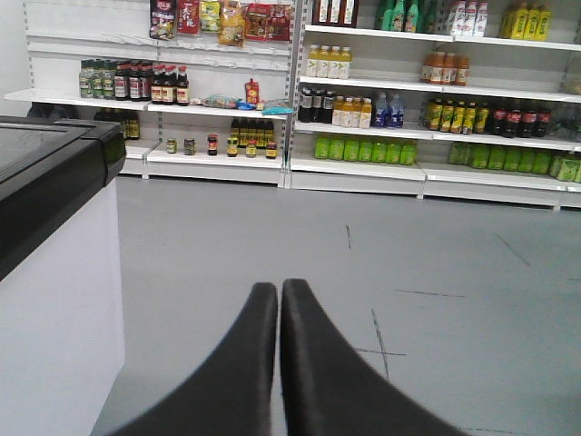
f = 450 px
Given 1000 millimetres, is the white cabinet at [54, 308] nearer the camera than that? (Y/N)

Y

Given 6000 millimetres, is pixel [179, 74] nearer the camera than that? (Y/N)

Y

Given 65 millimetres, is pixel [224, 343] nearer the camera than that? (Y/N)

N

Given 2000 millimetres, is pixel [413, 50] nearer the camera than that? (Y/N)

N

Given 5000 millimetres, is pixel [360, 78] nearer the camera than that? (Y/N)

Y

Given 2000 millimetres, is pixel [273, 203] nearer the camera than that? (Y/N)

N

